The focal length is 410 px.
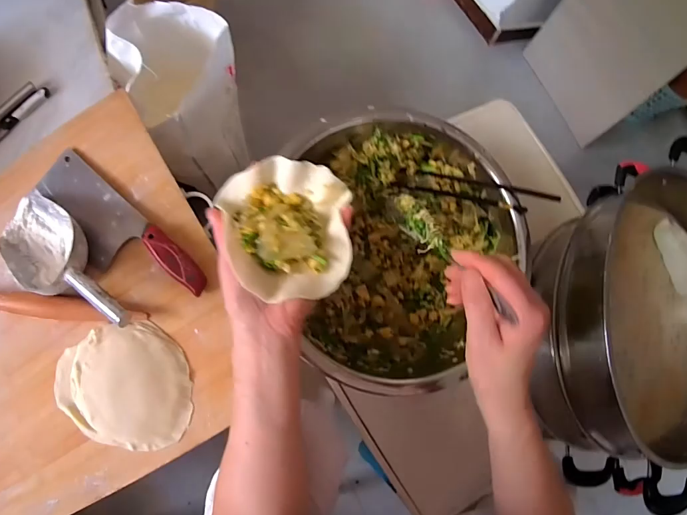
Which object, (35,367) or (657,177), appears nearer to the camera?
(657,177)

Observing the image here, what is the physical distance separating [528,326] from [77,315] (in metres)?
0.487

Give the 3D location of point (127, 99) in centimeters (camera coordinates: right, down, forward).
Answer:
(-31.9, -23.6, 51.5)

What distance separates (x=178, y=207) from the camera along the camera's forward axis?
0.485m

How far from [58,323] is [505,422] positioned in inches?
20.27

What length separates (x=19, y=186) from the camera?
462 mm

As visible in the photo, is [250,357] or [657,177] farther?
[657,177]

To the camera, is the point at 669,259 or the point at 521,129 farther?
the point at 521,129

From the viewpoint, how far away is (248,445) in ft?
1.038

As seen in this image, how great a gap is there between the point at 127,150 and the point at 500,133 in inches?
22.94

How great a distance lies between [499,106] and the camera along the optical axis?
0.646 m

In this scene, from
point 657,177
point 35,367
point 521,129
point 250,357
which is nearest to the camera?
point 250,357

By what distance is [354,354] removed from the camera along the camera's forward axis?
0.486m

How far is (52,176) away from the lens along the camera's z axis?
471 millimetres

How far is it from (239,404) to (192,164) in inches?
19.70

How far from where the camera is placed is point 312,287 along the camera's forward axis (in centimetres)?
35.2

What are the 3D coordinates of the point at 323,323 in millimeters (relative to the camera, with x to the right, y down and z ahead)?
(-24, 78, 480)

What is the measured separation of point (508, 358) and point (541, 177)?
454 mm

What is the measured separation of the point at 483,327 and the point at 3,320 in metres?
0.582

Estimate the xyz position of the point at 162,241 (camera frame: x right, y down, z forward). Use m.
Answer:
(-0.214, -0.019, 0.453)

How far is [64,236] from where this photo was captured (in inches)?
17.62

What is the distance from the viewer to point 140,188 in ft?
1.594

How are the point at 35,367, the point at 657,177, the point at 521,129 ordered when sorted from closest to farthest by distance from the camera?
the point at 657,177 → the point at 35,367 → the point at 521,129
